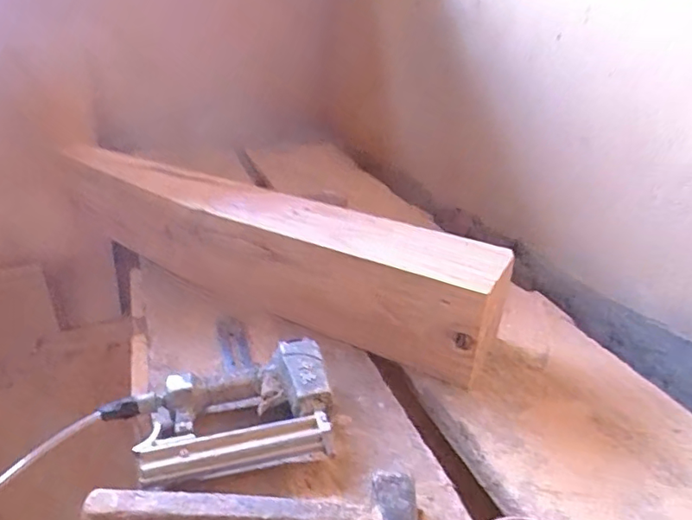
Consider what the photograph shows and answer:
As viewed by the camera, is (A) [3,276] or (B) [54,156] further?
(A) [3,276]

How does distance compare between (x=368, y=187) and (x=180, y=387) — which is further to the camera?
(x=368, y=187)

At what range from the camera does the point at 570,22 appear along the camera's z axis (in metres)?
1.070

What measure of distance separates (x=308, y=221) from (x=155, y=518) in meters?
0.502

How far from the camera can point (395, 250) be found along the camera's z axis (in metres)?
0.791

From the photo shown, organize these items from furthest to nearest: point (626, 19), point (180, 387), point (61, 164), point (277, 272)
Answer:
1. point (61, 164)
2. point (626, 19)
3. point (277, 272)
4. point (180, 387)

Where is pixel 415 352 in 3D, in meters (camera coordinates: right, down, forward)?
(0.096, 0.130, 0.760)

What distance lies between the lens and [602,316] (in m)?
0.985

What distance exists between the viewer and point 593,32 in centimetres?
104.1

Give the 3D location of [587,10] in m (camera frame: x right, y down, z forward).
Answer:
(0.433, -0.452, 0.998)

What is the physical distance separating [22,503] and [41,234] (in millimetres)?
995

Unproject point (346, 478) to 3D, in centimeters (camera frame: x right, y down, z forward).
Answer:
(-0.1, 24.1, 58.8)

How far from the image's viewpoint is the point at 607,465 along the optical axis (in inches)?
24.91

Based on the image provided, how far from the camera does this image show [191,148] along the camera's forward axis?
2.038 m

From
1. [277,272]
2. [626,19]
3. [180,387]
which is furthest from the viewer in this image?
[626,19]

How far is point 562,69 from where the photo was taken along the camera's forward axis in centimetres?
120.3

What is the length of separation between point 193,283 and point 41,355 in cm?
130.3

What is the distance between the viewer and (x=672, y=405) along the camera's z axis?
73.4cm

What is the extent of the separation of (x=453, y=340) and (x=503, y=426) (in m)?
0.120

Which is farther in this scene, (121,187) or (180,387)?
(121,187)

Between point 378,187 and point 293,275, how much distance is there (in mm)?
819

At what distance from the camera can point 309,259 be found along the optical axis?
79.9 cm

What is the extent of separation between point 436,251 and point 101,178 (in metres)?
0.725
